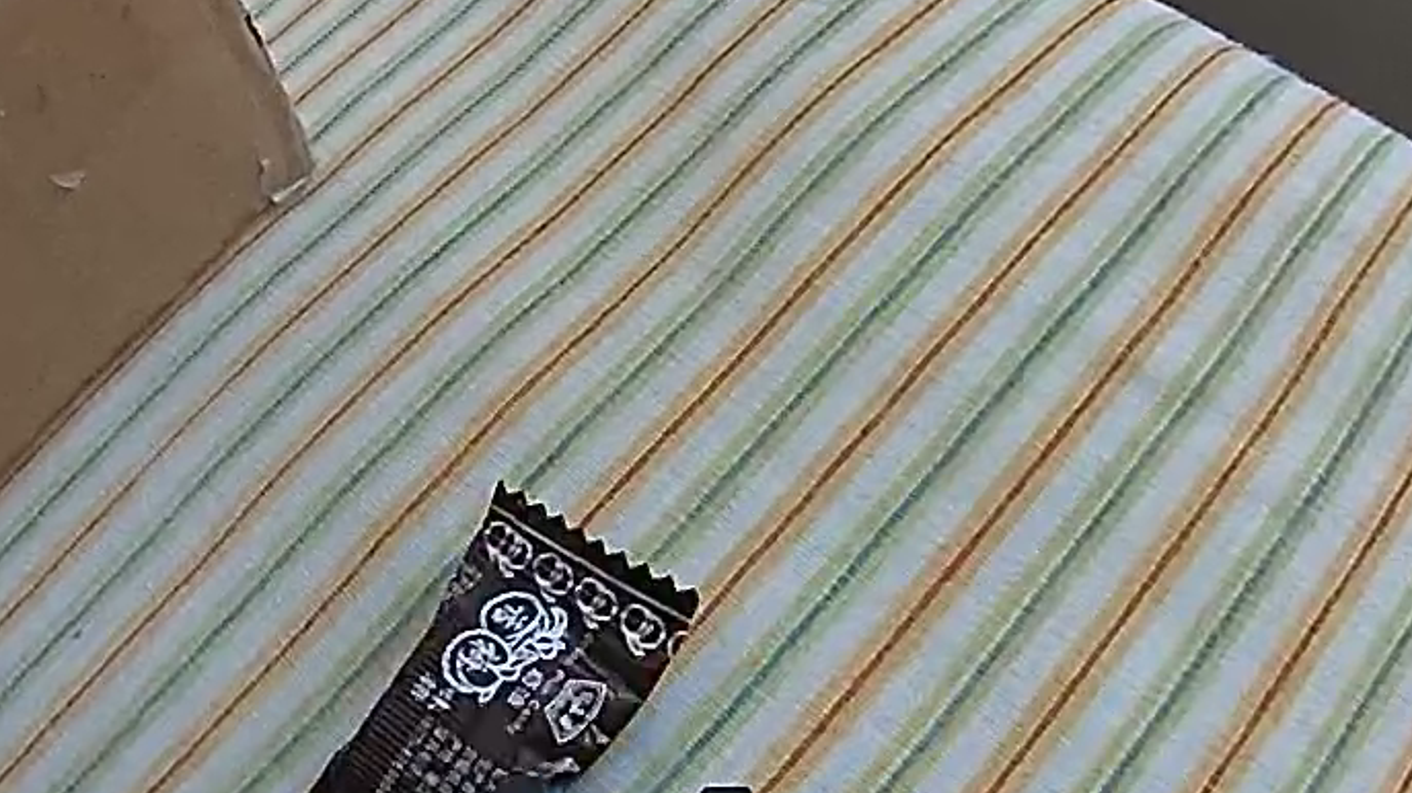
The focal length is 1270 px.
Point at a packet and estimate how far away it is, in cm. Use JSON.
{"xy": [486, 738], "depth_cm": 13.3}
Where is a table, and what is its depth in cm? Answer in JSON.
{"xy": [1318, 440], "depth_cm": 13.6}
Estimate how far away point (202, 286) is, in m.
0.18
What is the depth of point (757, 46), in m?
0.18
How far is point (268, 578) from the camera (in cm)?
15.7
